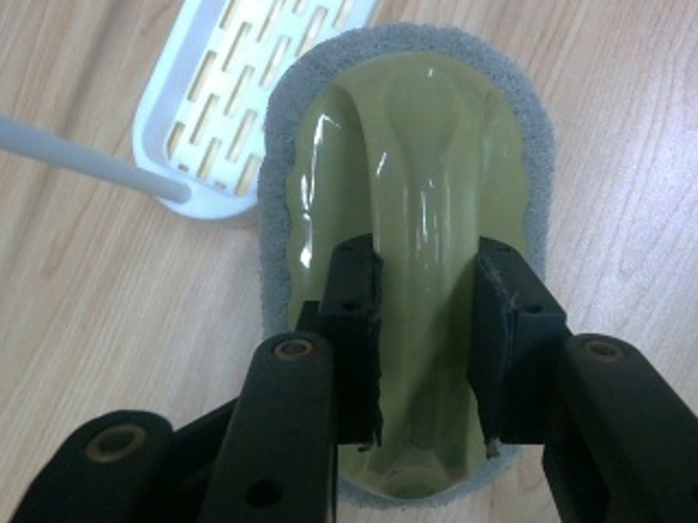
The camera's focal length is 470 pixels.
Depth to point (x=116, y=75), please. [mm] 214 millimeters
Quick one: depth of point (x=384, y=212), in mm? 95 millimeters
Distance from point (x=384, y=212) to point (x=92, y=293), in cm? 17.1 centimeters
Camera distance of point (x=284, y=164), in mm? 121 millimeters
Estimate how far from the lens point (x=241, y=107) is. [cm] 18.7 centimeters
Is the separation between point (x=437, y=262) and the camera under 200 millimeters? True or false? True
